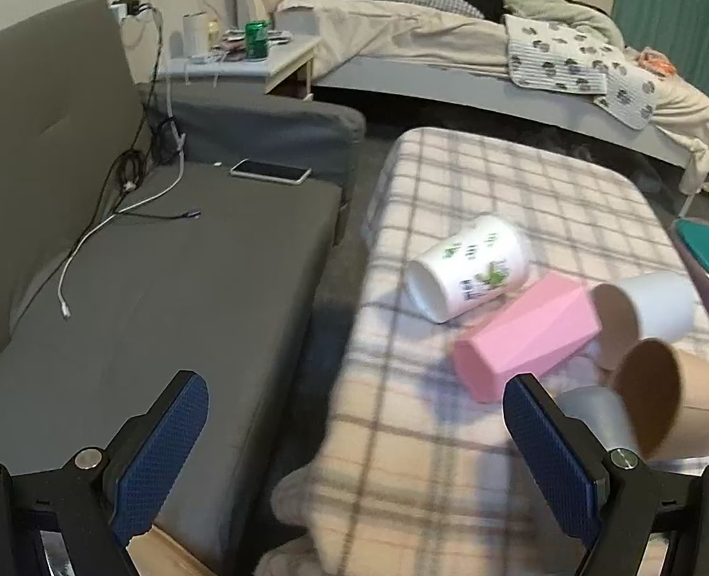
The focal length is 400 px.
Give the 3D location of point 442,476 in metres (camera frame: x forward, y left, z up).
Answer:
(0.223, -0.054, -0.118)

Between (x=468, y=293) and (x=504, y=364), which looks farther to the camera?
(x=468, y=293)

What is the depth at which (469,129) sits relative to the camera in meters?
1.578

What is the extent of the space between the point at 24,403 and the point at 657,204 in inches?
91.17

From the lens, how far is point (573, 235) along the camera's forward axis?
1.327 ft

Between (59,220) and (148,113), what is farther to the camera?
(148,113)

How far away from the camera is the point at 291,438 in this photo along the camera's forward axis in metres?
0.590

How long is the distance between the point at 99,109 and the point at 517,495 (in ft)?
2.923

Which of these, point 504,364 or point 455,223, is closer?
point 504,364

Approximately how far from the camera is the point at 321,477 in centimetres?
22.0

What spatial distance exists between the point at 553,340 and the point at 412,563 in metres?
0.164

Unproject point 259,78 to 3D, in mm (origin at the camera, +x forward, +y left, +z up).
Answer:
(915, 251, 545)

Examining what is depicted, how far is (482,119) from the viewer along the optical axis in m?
1.537

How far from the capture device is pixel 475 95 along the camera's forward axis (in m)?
1.308

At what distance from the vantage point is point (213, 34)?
1.027m

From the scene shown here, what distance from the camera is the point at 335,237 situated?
2.813 feet

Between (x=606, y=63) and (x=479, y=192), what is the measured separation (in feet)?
4.204
